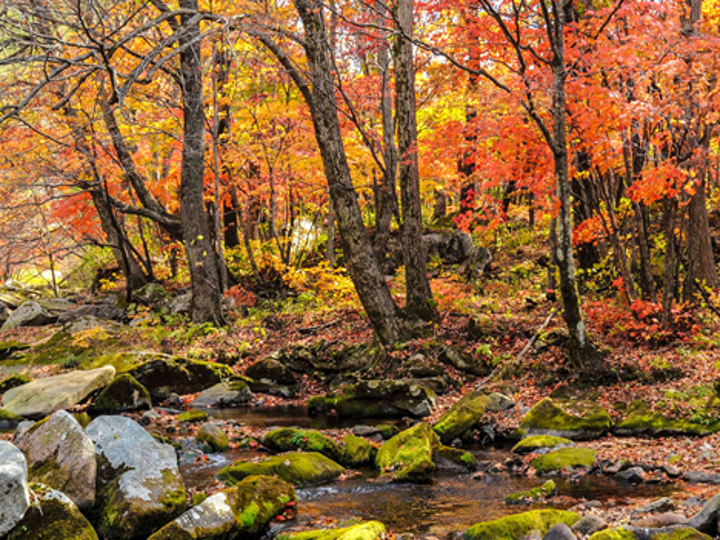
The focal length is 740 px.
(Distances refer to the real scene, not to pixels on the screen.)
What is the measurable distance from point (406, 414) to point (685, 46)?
260 inches

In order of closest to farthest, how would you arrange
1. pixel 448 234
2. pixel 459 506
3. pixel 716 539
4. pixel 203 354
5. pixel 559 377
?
pixel 716 539 < pixel 459 506 < pixel 559 377 < pixel 203 354 < pixel 448 234

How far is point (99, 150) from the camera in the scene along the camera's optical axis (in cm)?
1752

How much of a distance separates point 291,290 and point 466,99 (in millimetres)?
6961

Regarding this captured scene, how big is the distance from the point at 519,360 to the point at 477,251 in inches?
342

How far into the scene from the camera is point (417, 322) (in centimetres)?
1422

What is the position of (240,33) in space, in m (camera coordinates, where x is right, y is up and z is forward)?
(-2.04, 4.05, 13.01)

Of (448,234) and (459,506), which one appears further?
(448,234)

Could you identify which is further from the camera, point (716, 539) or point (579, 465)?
point (579, 465)

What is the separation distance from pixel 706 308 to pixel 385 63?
888cm

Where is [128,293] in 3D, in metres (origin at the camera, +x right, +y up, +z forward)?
(-7.03, -0.72, 22.55)

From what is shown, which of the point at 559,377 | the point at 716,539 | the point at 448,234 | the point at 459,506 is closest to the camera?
the point at 716,539

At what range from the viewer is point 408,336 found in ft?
45.4

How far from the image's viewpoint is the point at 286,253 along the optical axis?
22.0 metres

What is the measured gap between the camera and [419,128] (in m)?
21.3

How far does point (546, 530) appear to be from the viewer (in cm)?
613

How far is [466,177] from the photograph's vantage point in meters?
18.0

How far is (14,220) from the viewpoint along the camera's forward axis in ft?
67.1

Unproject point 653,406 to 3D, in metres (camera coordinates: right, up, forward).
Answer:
(4.05, -1.89, 10.12)

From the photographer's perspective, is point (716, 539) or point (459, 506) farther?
point (459, 506)

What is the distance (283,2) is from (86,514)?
1520 cm

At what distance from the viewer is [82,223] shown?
22699 millimetres

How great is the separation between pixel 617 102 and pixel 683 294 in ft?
14.4
